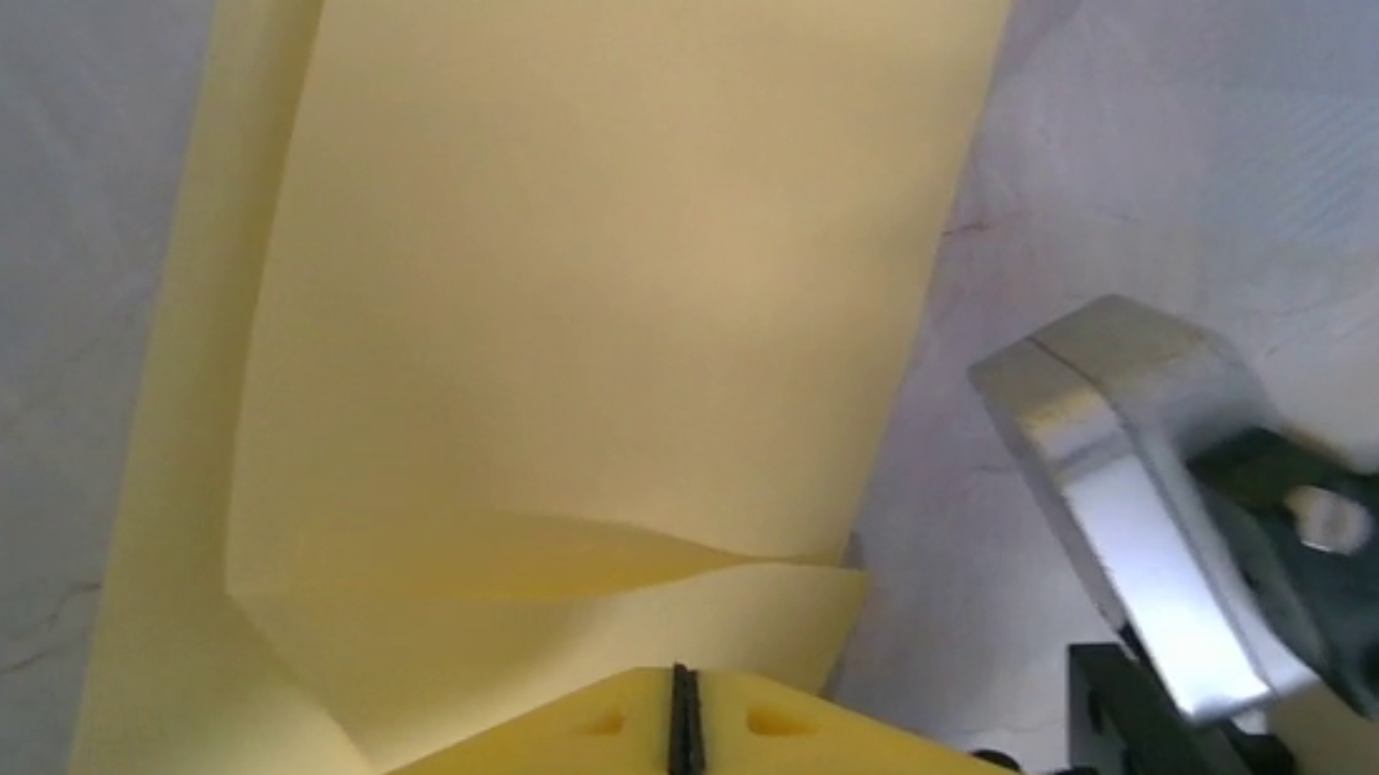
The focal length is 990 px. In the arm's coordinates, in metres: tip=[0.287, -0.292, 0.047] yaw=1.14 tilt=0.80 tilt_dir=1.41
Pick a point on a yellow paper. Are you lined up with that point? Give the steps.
Yellow paper: at (650, 356)
Spot straight below the gripper: (513, 615)
Gap right in the picture ≈ 0.021 m
Gap up in the picture ≈ 0.026 m
Picture right, in the arm's axes = (cos(yaw), sin(yaw)) = (cos(1.14), sin(1.14)) = (0.418, 0.909)
Picture up, in the arm's axes = (-sin(yaw), cos(yaw)) = (-0.909, 0.418)
Move = gap right × picture right + gap up × picture up = 0.021 × (0.418, 0.909) + 0.026 × (-0.909, 0.418) = (-0.015, 0.030) m
Goal = tip + move = (0.287, -0.292) + (-0.015, 0.030) = (0.272, -0.262) m
Length of the move = √((-0.015)² + 0.030²) = 0.034 m
Lined up (within 0.02 m)? 0.034 ≥ 0.02, so no
